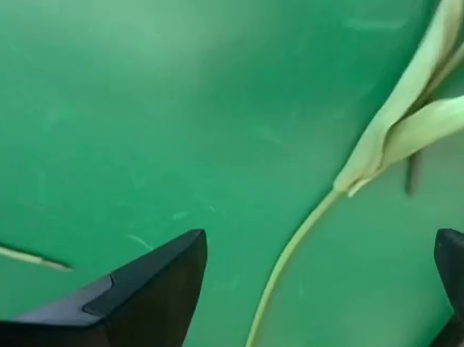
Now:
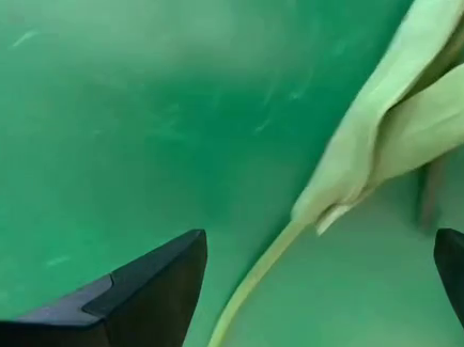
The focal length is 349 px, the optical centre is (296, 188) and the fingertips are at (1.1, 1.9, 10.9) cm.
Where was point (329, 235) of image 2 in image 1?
[355, 197]
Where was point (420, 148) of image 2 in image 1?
[408, 147]
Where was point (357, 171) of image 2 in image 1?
[373, 159]
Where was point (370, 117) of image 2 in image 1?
[380, 131]
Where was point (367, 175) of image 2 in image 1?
[379, 161]
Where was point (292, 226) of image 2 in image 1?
[332, 193]
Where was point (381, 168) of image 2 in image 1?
[387, 157]
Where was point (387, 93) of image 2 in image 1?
[390, 118]
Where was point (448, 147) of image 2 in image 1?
[423, 145]
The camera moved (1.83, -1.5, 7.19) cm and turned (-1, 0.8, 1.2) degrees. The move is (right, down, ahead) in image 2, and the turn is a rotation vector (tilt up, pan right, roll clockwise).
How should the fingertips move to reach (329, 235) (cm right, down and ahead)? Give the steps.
In image 1: (355, 197)
Lens distortion: small
With the camera's turn undone = (355, 197) rotated by (1, -0.8, -1.2) degrees = (350, 190)
Parallax in y = 190 − 235 = -45 px
Pixels from centre = 190 − 188 = 2 px
Depth = (focal length × move down − pixels from centre × move ahead) / parallax = (349 × (-1.5) − 2 × 7.19) / (-45) = (-523.5 − 14.38) / (-45) = -537.88 / (-45) = 12.0 cm
Right of the camera = (x − centre x) × depth / focal length = (329 − 296) × 12.0 / 349 = 1.1 cm
Down from the camera = (y − centre y) × depth / focal length = (235 − 188) × 12.0 / 349 = 1.6 cm
From the fingertips = (right, down, depth) − fingertips = (1.1, 1.6, 12.0) − (1.1, 1.9, 10.9) = (0.0, -0.3, 1.1) cm
If I closed now, would that point be between the fingertips? maybe
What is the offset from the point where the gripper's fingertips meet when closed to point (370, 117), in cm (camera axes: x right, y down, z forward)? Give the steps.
In image 1: (380, 131)
Lens distortion: small
With the camera's turn undone = (380, 131) rotated by (1, -0.8, -1.2) degrees = (374, 123)
Parallax in y = 123 − 117 = 6 px, too small to triangulate
Depth ≈ 9.3 cm
Right of the camera = (x − centre x) × depth / focal length = (370 − 296) × 9.3 / 349 = 2.0 cm
Down from the camera = (y − centre y) × depth / focal length = (117 − 188) × 9.3 / 349 = -1.9 cm
From the fingertips = (right, down, depth) − fingertips = (2.0, -1.9, 9.3) − (1.1, 1.9, 10.9) = (0.9, -3.8, -1.6) cm
If I closed now, would that point be between the fingertips? no
